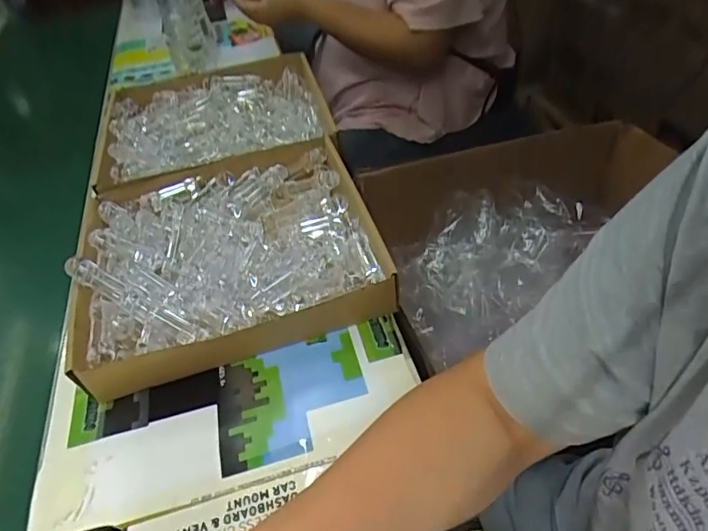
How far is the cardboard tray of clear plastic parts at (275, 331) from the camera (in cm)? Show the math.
Edge pixels: (65, 366), (394, 264)
Real size ≈ 38.8 cm
Size in the image = √((394 - 65)² + (366 - 264)²) = 344 px
Focal length ≈ 510 px
Distance from the camera = focal length × real size / size in the image = 510 × 38.8 / 344 = 57.5 cm
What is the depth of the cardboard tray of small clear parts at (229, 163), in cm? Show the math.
Edge pixels: (91, 169), (331, 112)
Real size ≈ 38.1 cm
Size in the image = √((331 - 91)² + (169 - 112)²) = 247 px
Distance from the camera = focal length × real size / size in the image = 510 × 38.1 / 247 = 78.7 cm
